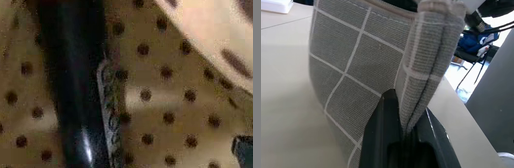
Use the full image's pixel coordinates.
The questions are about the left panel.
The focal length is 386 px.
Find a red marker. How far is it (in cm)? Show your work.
Pixel: (89, 148)
Endpoints: (65, 166), (122, 157)
Apparent size = √((122 - 65)² + (166 - 157)²) = 58 px
Actual size ≈ 1.8 cm
Depth = focal length · actual size / apparent size = 386 · 1.8 / 58 = 12.0 cm
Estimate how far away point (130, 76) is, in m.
0.129
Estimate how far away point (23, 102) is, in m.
0.126
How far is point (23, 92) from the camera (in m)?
0.125
